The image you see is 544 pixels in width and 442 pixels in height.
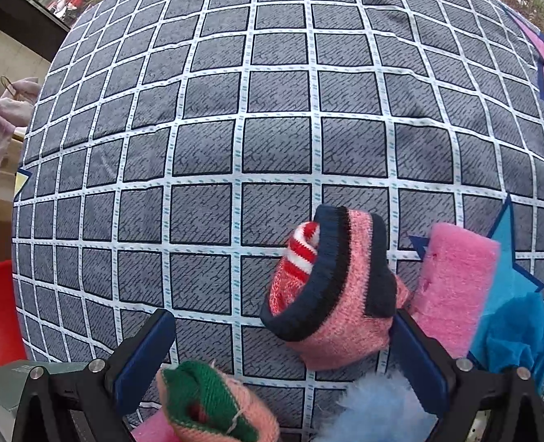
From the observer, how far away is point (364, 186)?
20.5cm

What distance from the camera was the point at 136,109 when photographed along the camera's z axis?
25.1cm

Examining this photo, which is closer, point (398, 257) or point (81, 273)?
point (398, 257)

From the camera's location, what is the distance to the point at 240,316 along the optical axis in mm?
207

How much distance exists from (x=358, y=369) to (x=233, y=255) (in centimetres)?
15.3

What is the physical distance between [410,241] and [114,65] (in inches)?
18.05

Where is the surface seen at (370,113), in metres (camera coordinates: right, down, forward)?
(0.092, -0.104, 0.212)

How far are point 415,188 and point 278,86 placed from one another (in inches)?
6.49

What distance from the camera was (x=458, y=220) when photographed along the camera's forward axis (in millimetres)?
186

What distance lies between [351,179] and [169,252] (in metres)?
0.18

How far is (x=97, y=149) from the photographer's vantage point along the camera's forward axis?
0.831 feet

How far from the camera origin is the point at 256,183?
0.714 feet

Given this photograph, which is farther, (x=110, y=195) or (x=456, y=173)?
(x=110, y=195)

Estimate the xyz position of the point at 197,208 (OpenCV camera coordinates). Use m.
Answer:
(-0.068, -0.012, 0.223)

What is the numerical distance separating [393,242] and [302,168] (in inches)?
3.97

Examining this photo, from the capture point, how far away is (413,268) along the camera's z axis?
19.0 cm

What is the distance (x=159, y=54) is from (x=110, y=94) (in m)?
0.09

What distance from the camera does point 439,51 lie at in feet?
0.70

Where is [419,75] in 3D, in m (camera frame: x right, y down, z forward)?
(0.161, -0.166, 0.209)

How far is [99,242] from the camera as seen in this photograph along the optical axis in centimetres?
23.3
